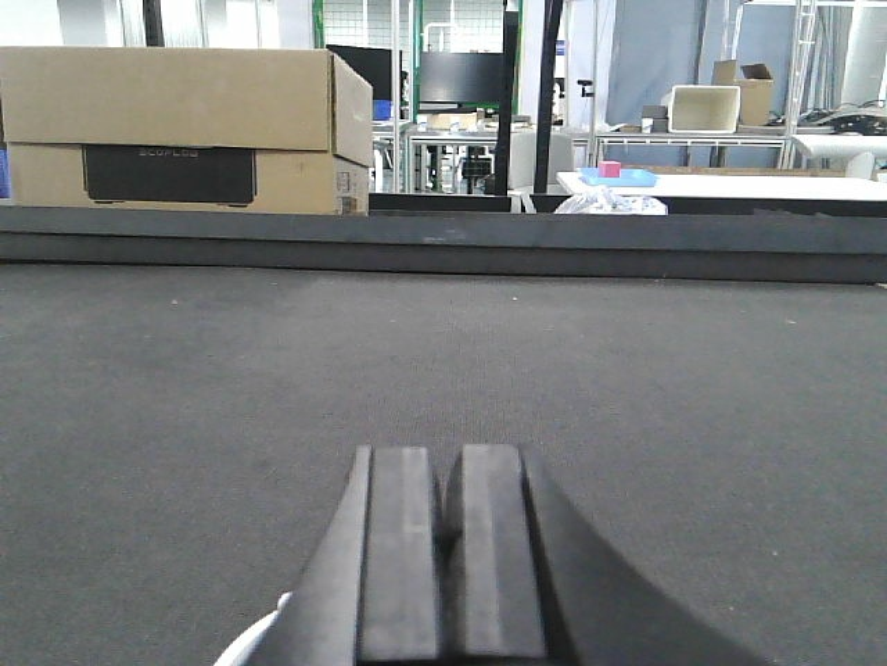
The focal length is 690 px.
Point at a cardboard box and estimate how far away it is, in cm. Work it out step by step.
Pixel: (257, 131)
Opposite edges: (184, 208), (187, 49)
Apparent span = √((187 - 184)² + (208 - 49)²) = 159 px
True span ≈ 20.9 cm
Depth = focal length × true span / apparent span = 690 × 20.9 / 159 = 90.7 cm
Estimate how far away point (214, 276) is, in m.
0.900
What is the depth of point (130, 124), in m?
0.934
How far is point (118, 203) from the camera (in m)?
0.962
